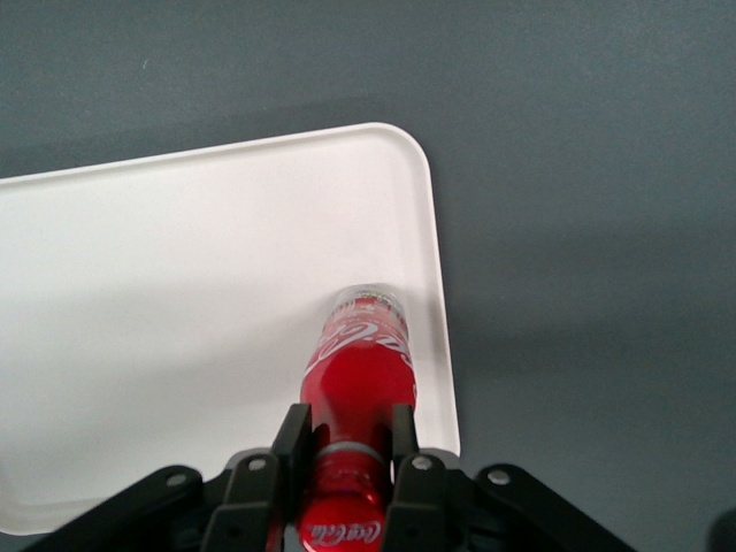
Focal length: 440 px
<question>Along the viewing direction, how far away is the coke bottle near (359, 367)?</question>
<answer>0.177 m</answer>
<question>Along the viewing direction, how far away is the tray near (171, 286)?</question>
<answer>0.307 m</answer>
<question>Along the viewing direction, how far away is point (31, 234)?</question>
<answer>0.299 m</answer>
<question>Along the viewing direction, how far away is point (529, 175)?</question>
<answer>0.291 m</answer>
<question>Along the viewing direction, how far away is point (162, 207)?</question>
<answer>0.294 m</answer>
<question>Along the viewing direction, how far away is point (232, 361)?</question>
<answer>0.319 m</answer>
